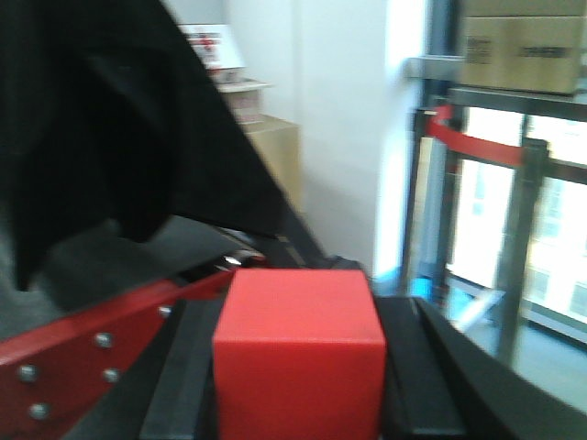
How far does the cardboard box seen at (520, 47) lie from the point of view of this shot?
41.6 inches
How far does the point at (402, 385) lie from the point of view of this shot?
3.3 inches
How far does the point at (313, 77) lie from the point of view of this shot?
77.2 inches
How far does the point at (276, 187) lie from the point of view of this shot?
28.1 inches
How far does the point at (511, 63) lie from the point of view of this shot?
42.7 inches
How far does the point at (518, 168) lie from the point of view of this shot?
40.7 inches
